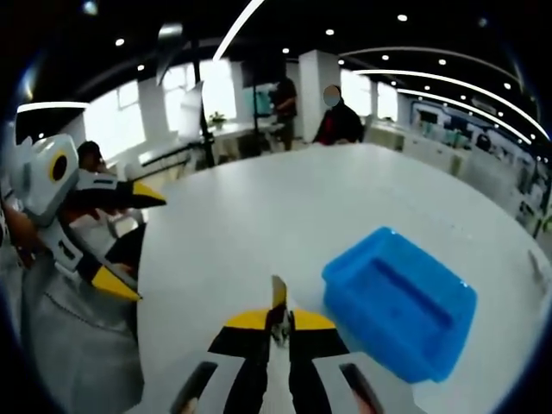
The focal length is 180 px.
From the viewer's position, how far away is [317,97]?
120.67 inches

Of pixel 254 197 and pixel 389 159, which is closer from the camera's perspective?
pixel 254 197

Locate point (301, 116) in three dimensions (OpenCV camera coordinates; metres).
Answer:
(0.537, -2.415, 3.808)

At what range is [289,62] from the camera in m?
3.195

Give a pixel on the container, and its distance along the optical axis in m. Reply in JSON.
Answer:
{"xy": [401, 303], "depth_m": 0.172}

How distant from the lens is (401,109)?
3957mm

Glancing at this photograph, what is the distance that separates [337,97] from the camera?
4.641ft

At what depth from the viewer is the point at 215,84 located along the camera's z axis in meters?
3.059

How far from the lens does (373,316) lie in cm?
12.9

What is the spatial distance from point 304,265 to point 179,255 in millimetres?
203

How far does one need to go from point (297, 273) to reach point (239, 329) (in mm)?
168

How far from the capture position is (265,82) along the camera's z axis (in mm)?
1316

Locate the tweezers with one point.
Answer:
(278, 297)

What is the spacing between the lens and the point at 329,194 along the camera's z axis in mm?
418

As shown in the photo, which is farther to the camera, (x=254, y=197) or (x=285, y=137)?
(x=285, y=137)

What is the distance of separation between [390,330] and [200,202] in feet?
1.466

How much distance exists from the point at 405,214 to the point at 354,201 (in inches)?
4.86

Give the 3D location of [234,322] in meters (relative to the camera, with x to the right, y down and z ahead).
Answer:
(-0.023, 0.052, 0.081)

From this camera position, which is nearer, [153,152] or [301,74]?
[153,152]
